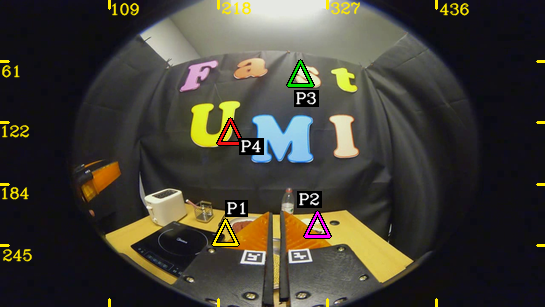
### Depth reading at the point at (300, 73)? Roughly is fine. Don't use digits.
Seventy-eight centimetres.

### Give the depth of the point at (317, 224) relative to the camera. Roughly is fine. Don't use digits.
Fifty-six centimetres.

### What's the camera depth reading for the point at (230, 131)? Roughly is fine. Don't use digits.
Seventy-five centimetres.

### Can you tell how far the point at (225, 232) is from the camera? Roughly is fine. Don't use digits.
Fifty centimetres.

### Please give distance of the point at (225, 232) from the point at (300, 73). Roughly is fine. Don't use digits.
One hundred fifteen centimetres.

